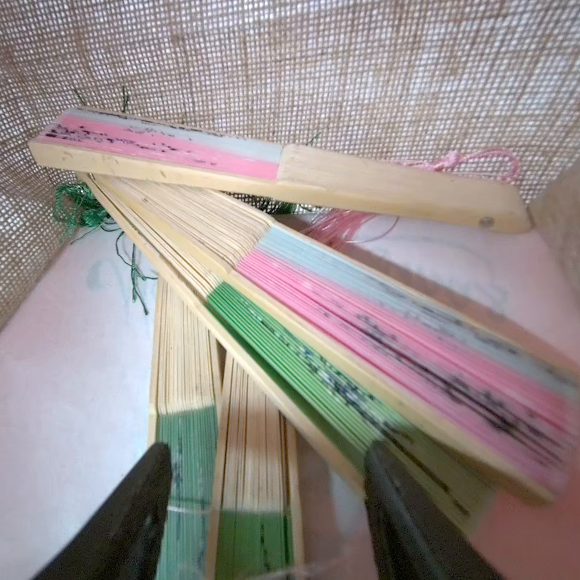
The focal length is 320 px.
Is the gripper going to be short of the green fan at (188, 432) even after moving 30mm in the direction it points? No.
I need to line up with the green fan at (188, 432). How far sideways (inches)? Left 1.1in.
